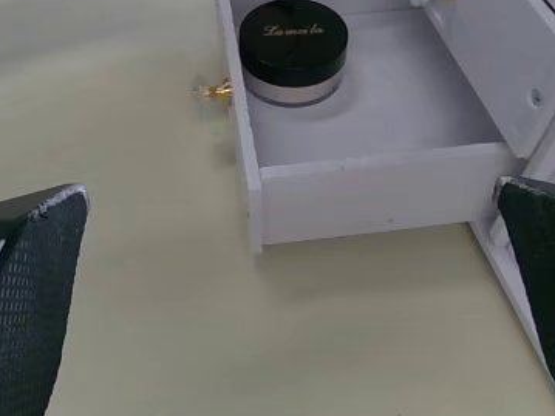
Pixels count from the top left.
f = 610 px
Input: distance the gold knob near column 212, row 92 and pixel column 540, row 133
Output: 15.1 centimeters
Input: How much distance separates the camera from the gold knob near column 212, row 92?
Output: 29.4 centimeters
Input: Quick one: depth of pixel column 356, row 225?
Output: 26.3 centimeters
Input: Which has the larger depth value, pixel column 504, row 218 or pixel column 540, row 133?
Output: Pixel column 540, row 133
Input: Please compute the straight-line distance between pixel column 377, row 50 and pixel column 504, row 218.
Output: 23.1 centimeters
